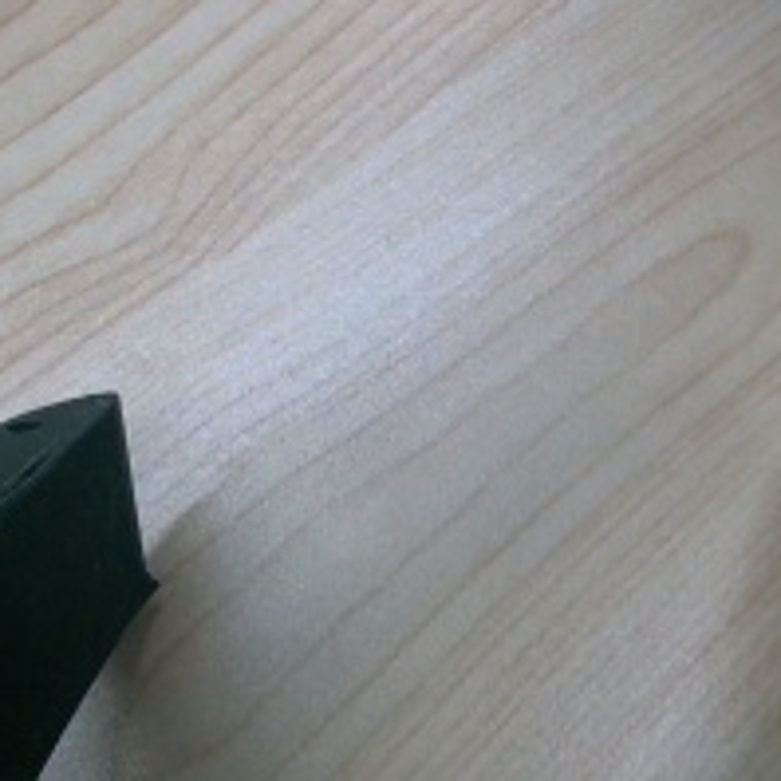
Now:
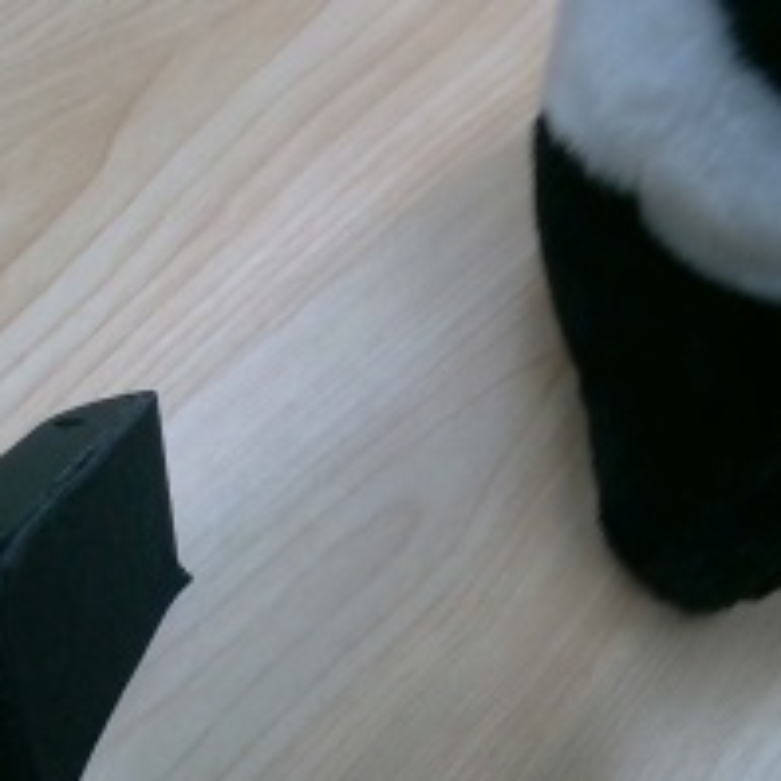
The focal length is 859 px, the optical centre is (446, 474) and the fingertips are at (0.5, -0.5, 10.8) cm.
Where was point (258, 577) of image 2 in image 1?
[536, 310]
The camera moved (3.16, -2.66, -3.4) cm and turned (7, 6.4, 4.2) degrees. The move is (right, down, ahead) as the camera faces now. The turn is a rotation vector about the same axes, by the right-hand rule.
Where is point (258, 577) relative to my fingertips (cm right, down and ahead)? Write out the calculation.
Same point in image 1: (536, 310)
Lens distortion: small
Corrected for the turn = (536, 310) rotated by (-7, -6.4, -4.2) degrees = (431, 415)
Shift in x = 431 - 258 = 173 px
Pixels from centre = 431 - 446 = -15 px
Depth = (focal length * move right - pixels from centre * move ahead) / shift = (859 * 3.16 - (-15) * (-3.4)) / 173 = (2714.44 - 51) / 173 = 2663.44 / 173 = 15.4 cm
Right of the camera = (x - centre x) * depth / focal length = (258 - 446) * 15.4 / 859 = -3.4 cm
Down from the camera = (y - centre y) * depth / focal length = (577 - 474) * 15.4 / 859 = 1.8 cm
From the fingertips = (right, down, depth) - fingertips = (-3.4, 1.8, 15.4) - (0.5, -0.5, 10.8) = (-3.9, 2.3, 4.6) cm
Between the fingers? no
